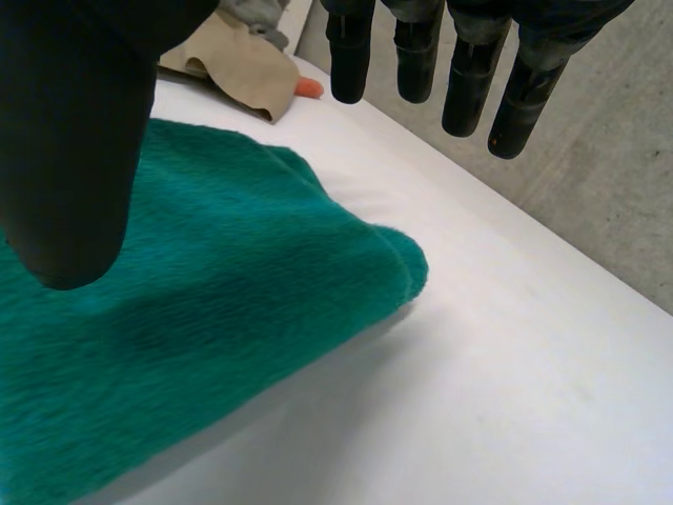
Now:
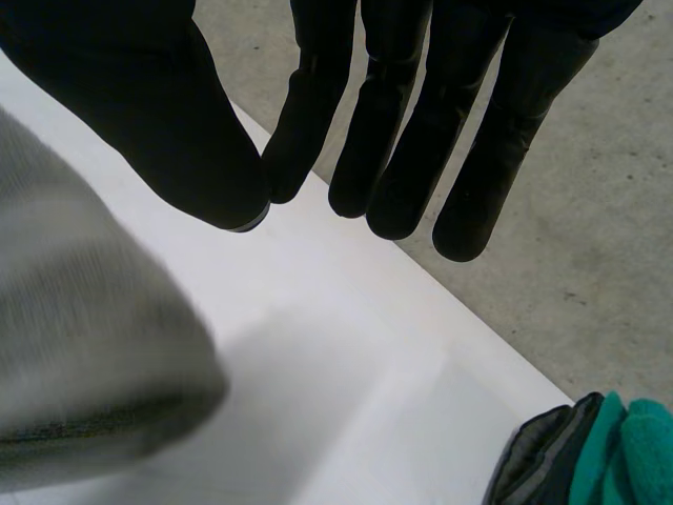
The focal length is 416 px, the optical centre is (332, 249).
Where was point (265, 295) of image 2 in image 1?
[568, 374]
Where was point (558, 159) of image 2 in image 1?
out of view
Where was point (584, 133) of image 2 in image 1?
out of view
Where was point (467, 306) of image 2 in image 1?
out of view
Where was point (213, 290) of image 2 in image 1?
[526, 374]
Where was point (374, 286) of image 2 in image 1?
[648, 349]
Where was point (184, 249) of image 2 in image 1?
[479, 324]
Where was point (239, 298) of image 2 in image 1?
[549, 381]
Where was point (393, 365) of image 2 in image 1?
out of view
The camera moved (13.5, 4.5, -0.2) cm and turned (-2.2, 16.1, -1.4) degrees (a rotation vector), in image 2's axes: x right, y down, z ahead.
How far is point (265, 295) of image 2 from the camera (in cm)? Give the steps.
Match in image 1: (568, 374)
Lens distortion: small
Without the rotation = (568, 374) rotated by (2.2, -16.1, 1.4) degrees = (428, 348)
Parallax in x = 428 - 265 = 163 px
Pixels from centre = 428 - 332 = 96 px
Depth = (focal length × move right - pixels from centre × move ahead) / parallax = (416 × 13.5 - 96 × (-0.2)) / 163 = (5616 - (-19.2)) / 163 = 5635.2 / 163 = 34.6 cm
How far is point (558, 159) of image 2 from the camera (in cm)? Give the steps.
Match in image 1: out of view, so can't triangulate
Depth by eye ≈ 53.2 cm
